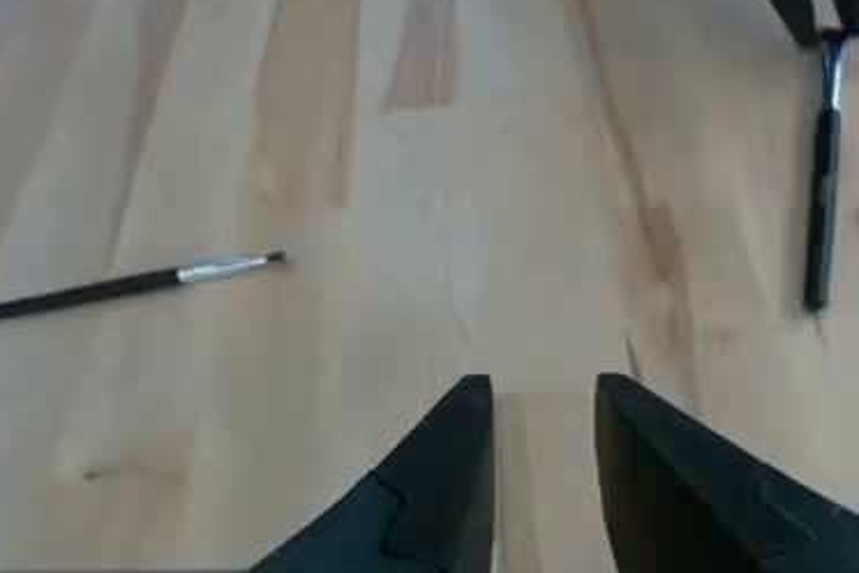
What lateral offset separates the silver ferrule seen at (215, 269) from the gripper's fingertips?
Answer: left: 10.4 centimetres
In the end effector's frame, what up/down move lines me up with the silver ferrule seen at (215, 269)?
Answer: down: 3.1 centimetres
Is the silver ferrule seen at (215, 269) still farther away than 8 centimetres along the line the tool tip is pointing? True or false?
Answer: true
